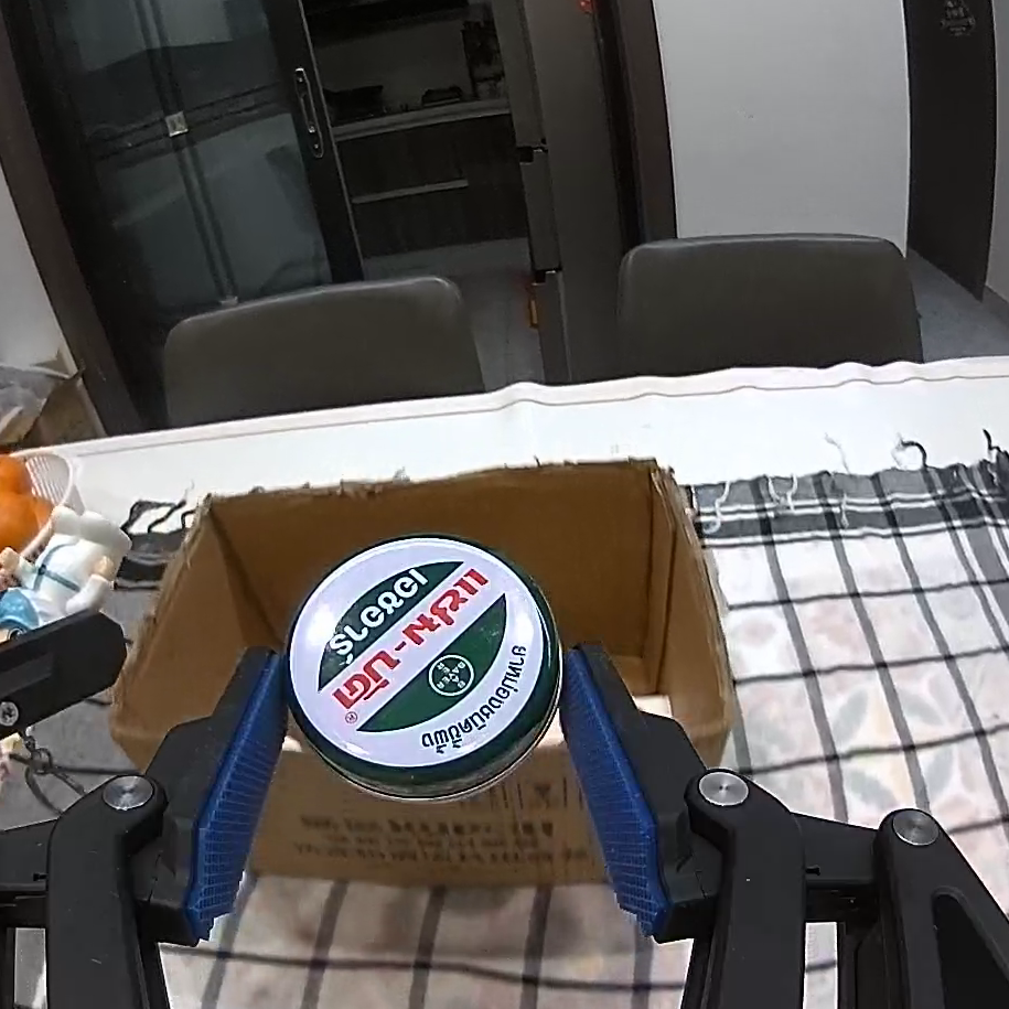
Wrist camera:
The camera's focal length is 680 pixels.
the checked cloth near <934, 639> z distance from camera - 336 millimetres
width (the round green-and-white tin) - 45 millimetres
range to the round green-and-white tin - 109 millimetres
